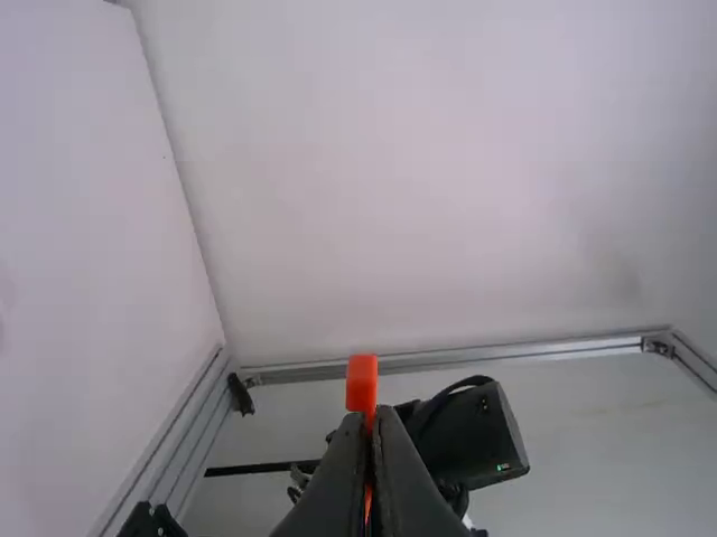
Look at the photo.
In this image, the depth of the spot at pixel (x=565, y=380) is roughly 95.8 cm.
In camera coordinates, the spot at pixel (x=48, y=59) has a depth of 57.3 cm.
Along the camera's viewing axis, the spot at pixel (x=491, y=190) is 88.9 cm out.
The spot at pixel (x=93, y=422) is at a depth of 58.0 cm.
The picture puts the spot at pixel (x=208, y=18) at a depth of 79.1 cm.
